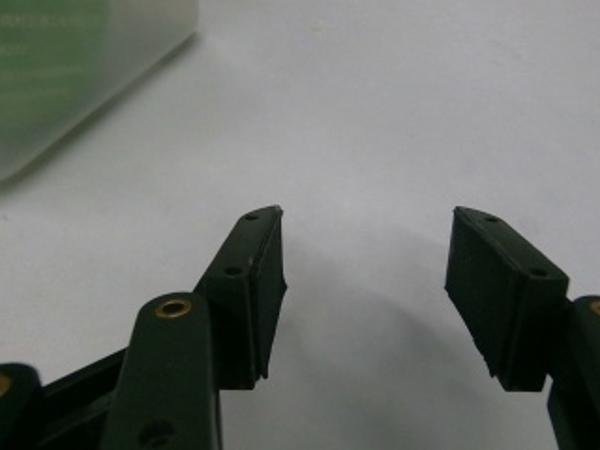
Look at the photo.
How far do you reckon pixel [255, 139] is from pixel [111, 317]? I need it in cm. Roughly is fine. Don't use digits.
Eight centimetres.

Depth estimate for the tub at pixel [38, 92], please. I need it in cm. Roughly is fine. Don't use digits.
Thirteen centimetres.

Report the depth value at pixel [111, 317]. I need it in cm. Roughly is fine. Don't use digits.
Eleven centimetres.

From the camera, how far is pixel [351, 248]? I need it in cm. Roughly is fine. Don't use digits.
Thirteen centimetres.

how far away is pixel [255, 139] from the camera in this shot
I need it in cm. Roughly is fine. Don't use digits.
Sixteen centimetres.

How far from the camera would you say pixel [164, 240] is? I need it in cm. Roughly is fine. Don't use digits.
Thirteen centimetres.

